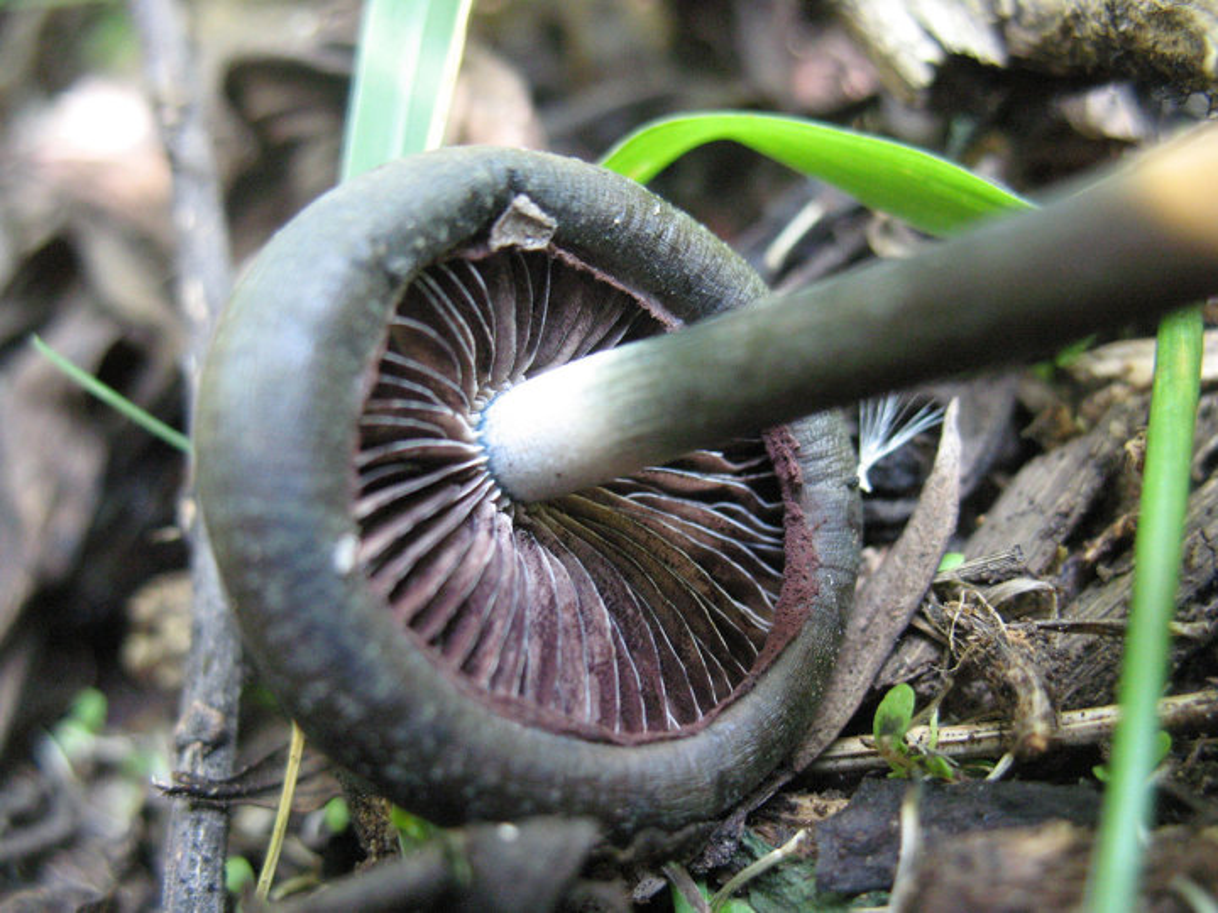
Q: distance between the curved grass blade at (831, 163) and the mushroom cap at (484, 579)? I need it in millimetres.
28 mm
The mushroom cap at (484, 579) less wide than 10 mm? Yes or no?
no
